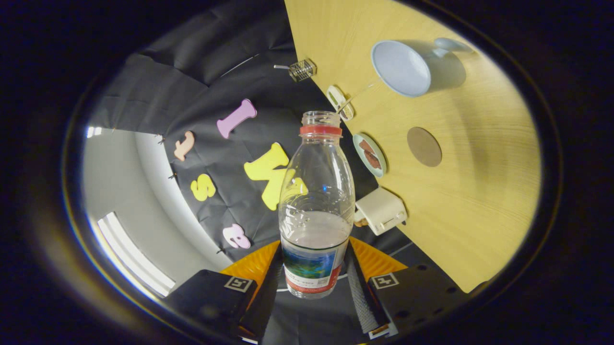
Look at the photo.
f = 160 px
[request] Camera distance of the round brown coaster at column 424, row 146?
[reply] 0.278 m
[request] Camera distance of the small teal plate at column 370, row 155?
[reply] 0.577 m
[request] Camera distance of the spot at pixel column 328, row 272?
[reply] 0.102 m
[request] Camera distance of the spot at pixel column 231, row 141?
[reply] 0.884 m
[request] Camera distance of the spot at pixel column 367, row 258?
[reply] 0.095 m
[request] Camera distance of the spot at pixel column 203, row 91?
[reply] 0.796 m
